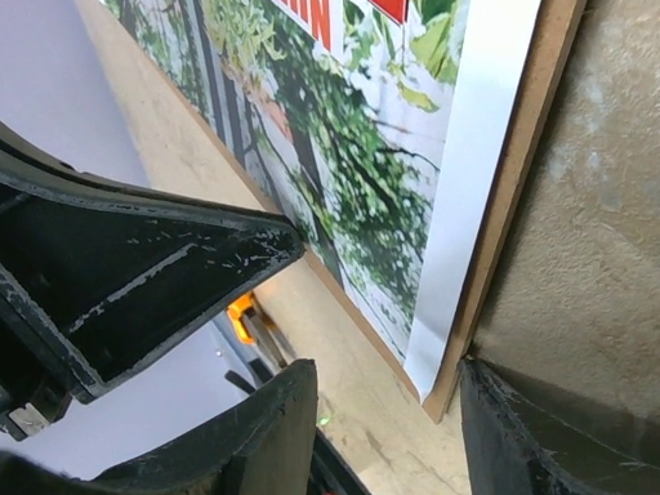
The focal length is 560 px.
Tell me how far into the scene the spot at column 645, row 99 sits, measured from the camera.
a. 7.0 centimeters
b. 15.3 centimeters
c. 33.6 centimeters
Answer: a
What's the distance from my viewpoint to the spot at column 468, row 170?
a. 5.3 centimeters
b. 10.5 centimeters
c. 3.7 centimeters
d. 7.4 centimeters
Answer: b
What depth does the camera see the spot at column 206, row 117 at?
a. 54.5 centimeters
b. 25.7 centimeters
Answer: b
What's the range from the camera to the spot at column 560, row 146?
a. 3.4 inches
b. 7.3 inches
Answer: a
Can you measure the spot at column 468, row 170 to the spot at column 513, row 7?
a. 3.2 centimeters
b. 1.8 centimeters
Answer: a
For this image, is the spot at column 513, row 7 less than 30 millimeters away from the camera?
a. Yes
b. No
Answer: b
